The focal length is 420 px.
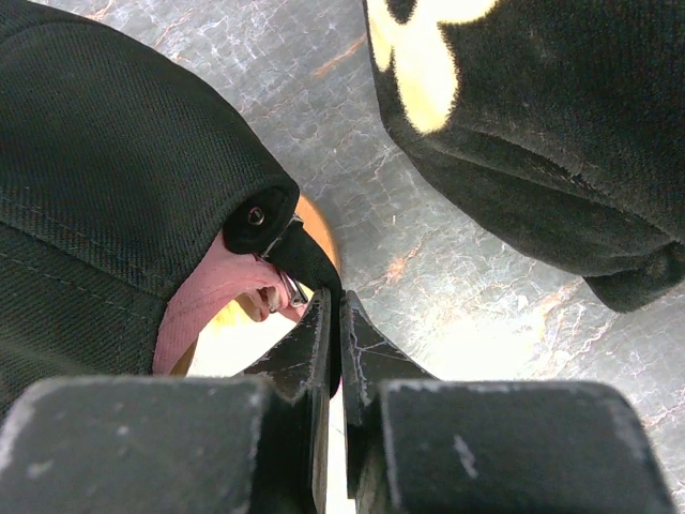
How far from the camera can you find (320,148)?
1.093 feet

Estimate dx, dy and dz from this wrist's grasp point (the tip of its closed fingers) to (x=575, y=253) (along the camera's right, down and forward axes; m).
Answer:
(0.119, -0.019, 0.059)

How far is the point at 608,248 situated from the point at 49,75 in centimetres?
22.4

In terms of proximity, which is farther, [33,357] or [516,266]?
[516,266]

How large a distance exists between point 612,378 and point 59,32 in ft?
1.187

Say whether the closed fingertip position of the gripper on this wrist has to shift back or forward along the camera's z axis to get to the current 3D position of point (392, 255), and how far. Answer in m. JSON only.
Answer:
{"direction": "forward", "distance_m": 0.175}

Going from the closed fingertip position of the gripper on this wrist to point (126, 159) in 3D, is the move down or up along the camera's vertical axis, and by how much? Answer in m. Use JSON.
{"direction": "up", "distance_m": 0.042}

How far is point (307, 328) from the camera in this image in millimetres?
107

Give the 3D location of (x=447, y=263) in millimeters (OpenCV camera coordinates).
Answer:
(80, 4, 318)

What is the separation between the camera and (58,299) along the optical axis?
0.089 m

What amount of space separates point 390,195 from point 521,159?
0.534 ft

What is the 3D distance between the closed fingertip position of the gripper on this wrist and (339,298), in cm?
1.2

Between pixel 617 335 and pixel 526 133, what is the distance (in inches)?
8.88

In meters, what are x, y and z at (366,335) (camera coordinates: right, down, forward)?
(0.006, 0.019, 0.101)

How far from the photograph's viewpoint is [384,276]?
0.325 m

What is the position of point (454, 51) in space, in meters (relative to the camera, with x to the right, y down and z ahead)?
(0.041, -0.075, 0.150)

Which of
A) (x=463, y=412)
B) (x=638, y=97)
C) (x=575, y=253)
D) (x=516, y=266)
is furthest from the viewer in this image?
(x=516, y=266)

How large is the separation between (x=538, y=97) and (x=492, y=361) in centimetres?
22.2

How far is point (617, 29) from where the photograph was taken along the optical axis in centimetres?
11.7

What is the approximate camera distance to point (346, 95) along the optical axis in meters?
0.330

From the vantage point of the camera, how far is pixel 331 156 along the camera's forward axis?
33.2 cm

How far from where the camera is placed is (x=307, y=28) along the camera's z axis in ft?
1.098

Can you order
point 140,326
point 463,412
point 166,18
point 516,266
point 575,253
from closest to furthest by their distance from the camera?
point 463,412 → point 140,326 → point 575,253 → point 516,266 → point 166,18

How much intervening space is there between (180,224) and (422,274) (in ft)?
0.787

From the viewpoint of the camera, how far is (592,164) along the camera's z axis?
5.60 inches

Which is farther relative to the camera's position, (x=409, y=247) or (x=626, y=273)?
(x=409, y=247)

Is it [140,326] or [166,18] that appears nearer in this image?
[140,326]
